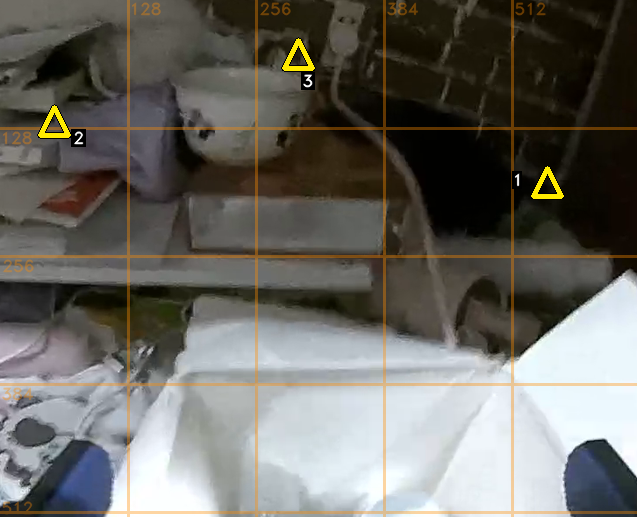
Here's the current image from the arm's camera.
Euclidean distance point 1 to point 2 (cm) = 67
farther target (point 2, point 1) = point 1
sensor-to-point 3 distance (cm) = 64
